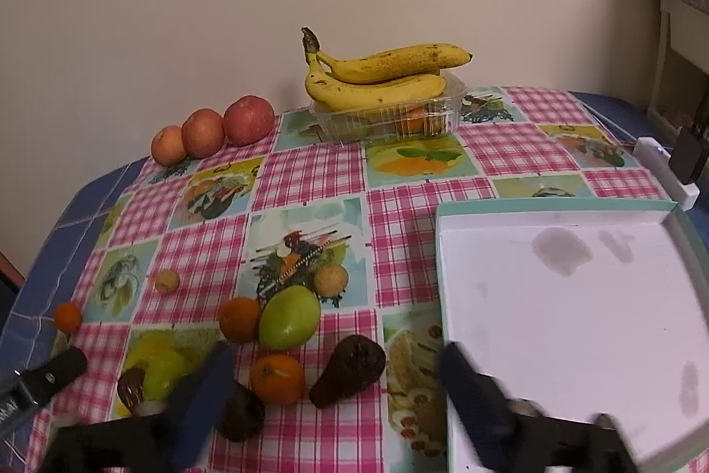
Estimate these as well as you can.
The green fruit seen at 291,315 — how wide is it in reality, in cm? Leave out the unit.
3.7

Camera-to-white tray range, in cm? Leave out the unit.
17.7

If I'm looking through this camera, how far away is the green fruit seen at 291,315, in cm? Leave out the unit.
20.0

